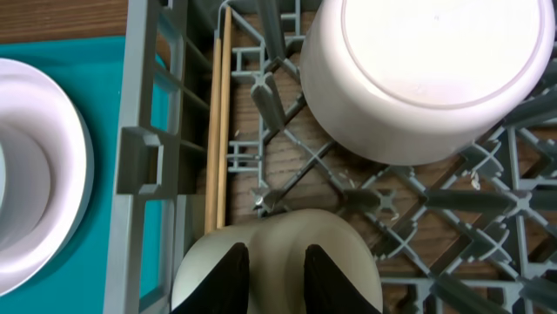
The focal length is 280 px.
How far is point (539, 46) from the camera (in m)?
0.114
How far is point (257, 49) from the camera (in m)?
0.208
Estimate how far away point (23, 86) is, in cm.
23.2
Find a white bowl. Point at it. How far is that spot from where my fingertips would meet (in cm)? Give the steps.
Where the fingertips would meet: pixel (275, 259), depth ≈ 9.5 cm
White bowl: pixel (23, 165), depth ≈ 19.4 cm
Forward = object depth − fingertip depth = 19.4 − 9.5 = 9.9 cm
Right of the fingertips ≈ -17.5 cm
Down from the fingertips ≈ -2.8 cm
Total distance = √(forward² + right² + down²) = √(9.9² + (-17.5)² + (-2.8)²) = 20.3 cm
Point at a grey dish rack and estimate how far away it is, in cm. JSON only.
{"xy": [519, 197], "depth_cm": 11.0}
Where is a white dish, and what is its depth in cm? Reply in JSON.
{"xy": [37, 110], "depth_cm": 23.2}
